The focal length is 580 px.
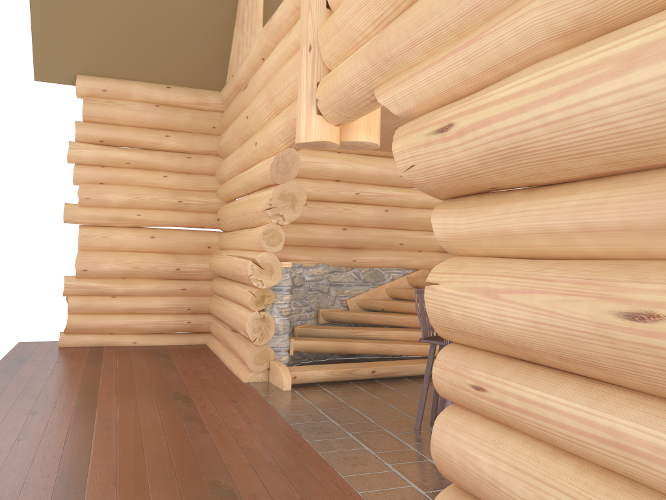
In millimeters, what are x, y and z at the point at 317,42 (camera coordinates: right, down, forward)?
(-139, -1807, 5032)

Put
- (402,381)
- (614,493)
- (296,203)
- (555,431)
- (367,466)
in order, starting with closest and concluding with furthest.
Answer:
(614,493) < (555,431) < (367,466) < (296,203) < (402,381)

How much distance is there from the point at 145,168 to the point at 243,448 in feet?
20.4

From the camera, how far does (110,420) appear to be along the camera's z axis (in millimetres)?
5400

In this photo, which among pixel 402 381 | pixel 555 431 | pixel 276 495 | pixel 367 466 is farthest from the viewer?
pixel 402 381

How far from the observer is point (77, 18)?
8747mm

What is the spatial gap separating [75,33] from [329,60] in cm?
585

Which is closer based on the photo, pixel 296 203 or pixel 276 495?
pixel 276 495

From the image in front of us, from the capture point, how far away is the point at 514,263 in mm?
2517

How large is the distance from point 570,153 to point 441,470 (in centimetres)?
169

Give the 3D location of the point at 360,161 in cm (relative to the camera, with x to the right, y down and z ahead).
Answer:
(43, -137, 892)

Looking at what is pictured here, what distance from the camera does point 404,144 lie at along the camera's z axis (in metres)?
3.25

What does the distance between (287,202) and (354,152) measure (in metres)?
2.45

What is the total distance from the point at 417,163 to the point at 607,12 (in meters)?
1.23

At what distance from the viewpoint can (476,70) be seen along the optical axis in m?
2.84

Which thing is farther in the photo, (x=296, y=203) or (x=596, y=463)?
(x=296, y=203)

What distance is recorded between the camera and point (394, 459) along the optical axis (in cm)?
460

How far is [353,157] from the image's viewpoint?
29.2 feet

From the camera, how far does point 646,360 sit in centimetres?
179

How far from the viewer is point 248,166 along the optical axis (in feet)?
26.0

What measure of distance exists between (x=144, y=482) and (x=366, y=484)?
154 cm

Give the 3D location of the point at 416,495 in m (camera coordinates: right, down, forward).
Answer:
(0.57, 1.67, 3.91)

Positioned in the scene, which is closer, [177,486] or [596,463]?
[596,463]
